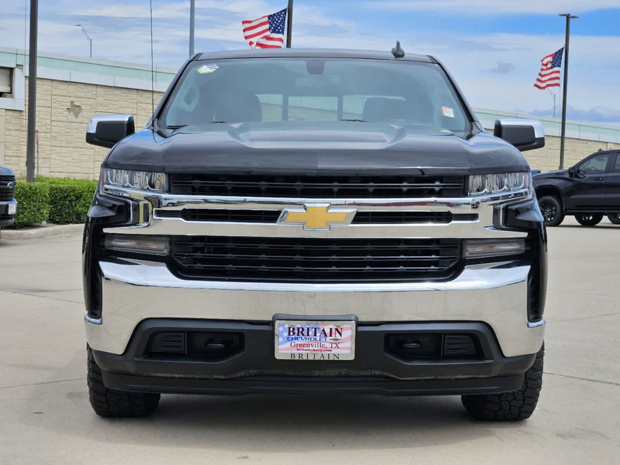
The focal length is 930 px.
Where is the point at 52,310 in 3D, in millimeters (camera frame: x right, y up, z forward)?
(-2181, -663, 7887)

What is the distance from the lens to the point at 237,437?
4.20 metres

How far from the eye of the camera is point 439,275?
389 cm

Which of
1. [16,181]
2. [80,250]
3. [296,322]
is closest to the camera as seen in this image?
[296,322]

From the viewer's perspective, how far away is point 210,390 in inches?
156

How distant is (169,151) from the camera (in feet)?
13.0

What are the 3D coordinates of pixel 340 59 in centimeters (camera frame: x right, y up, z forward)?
(18, 104, 556)

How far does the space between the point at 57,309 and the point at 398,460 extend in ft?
15.7

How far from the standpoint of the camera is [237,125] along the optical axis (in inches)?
183

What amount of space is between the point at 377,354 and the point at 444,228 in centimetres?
59

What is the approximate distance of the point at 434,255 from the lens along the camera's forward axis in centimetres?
389

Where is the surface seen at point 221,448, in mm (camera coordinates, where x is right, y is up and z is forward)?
(-386, -938, 4039)

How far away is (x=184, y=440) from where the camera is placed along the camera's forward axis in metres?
4.14

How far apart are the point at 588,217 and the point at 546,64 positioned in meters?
13.8

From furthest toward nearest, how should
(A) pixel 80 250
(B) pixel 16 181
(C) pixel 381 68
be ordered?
(B) pixel 16 181 > (A) pixel 80 250 > (C) pixel 381 68

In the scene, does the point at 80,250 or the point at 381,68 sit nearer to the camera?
the point at 381,68

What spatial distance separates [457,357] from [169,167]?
1453 millimetres

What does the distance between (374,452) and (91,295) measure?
4.57ft

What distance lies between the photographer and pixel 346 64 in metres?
5.52

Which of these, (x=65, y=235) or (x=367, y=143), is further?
(x=65, y=235)

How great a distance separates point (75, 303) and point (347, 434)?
15.0 feet

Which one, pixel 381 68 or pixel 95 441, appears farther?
pixel 381 68

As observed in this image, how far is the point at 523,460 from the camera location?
3.94 meters
